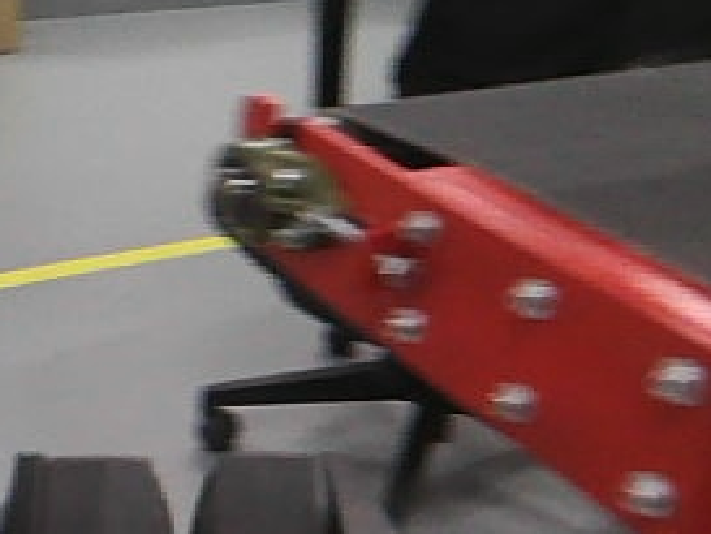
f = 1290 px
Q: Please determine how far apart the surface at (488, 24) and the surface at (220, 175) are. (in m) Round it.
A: 1.0 m.
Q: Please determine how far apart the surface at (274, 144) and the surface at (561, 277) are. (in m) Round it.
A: 0.2 m.
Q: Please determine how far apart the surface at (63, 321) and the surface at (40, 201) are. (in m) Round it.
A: 0.5 m.
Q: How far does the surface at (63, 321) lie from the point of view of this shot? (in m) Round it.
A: 2.1 m.
